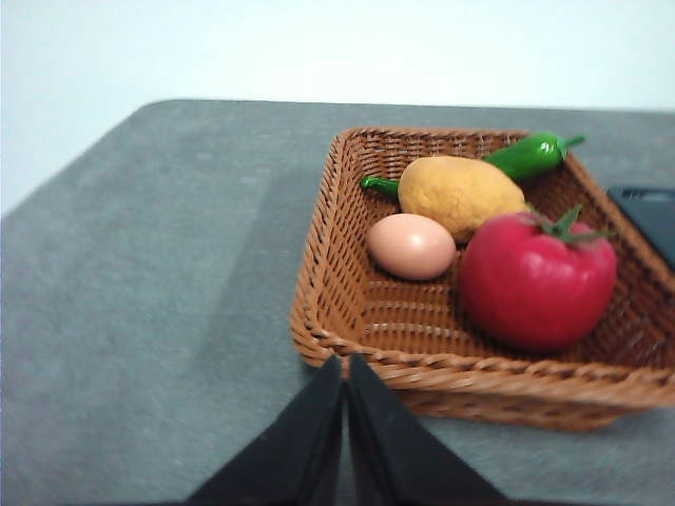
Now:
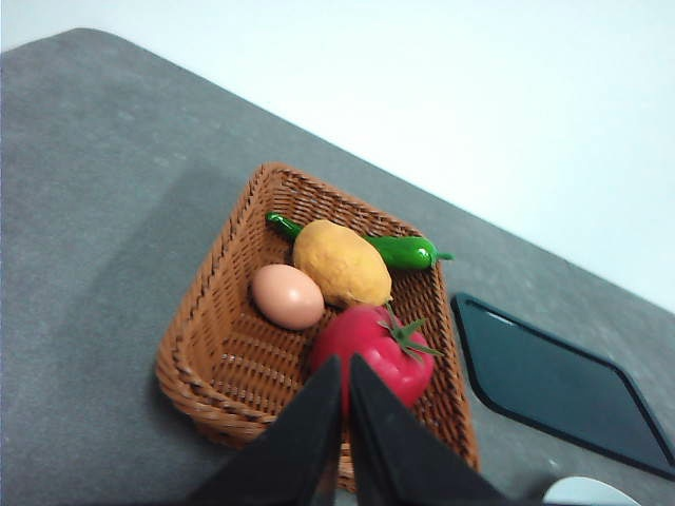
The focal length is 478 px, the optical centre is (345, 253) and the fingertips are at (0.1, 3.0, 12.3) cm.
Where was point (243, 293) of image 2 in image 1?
[364, 262]
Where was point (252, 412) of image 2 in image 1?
[411, 357]
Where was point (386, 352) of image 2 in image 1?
[547, 251]
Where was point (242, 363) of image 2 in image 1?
[388, 328]
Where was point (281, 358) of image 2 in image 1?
[429, 312]
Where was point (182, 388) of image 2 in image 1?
[327, 354]
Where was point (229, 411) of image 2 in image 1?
[385, 363]
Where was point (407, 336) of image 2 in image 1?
[566, 229]
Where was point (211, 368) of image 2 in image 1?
[357, 339]
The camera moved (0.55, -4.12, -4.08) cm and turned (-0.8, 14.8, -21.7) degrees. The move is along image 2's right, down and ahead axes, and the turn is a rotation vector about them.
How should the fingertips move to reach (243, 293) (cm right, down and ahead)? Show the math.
Match in image 1: (364, 262)
Lens distortion: small
Without the rotation = (364, 262) rotated by (0.8, -14.8, 21.7) degrees = (238, 239)
Parallax in y = 239 - 293 = -54 px
Pixels from centre = 239 - 253 = -14 px
Depth = (focal length * move down - pixels from centre * move ahead) / parallax = (478 * (-4.12) - (-14) * (-4.08)) / (-54) = (-1969.36 - 57.12) / (-54) = -2026.48 / (-54) = 37.5 cm
Right of the camera = (x - centre x) * depth / focal length = (243 - 345) * 37.5 / 478 = -8.0 cm
Down from the camera = (y - centre y) * depth / focal length = (293 - 253) * 37.5 / 478 = 3.1 cm
From the fingertips = (right, down, depth) - fingertips = (-8.0, 3.1, 37.5) - (0.1, 3.0, 12.3) = (-8.1, 0.1, 25.2) cm
Would closing now pinch that exact spot? no
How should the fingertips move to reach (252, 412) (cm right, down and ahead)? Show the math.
Match in image 1: (411, 357)
Lens distortion: small
Without the rotation = (411, 357) rotated by (0.8, -14.8, 21.7) degrees = (247, 345)
Parallax in y = 345 - 412 = -67 px
Pixels from centre = 345 - 253 = 92 px
Depth = (focal length * move down - pixels from centre * move ahead) / parallax = (478 * (-4.12) - 92 * (-4.08)) / (-67) = (-1969.36 - (-375.36)) / (-67) = -1594 / (-67) = 23.8 cm
Right of the camera = (x - centre x) * depth / focal length = (252 - 345) * 23.8 / 478 = -4.6 cm
Down from the camera = (y - centre y) * depth / focal length = (412 - 253) * 23.8 / 478 = 7.9 cm
From the fingertips = (right, down, depth) - fingertips = (-4.6, 7.9, 23.8) - (0.1, 3.0, 12.3) = (-4.7, 4.9, 11.5) cm
Would closing now pinch that exact spot? no
